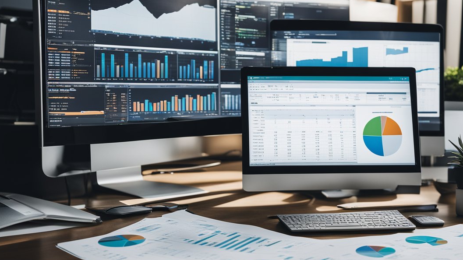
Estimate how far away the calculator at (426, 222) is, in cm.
97.6
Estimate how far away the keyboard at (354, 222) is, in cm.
93.8
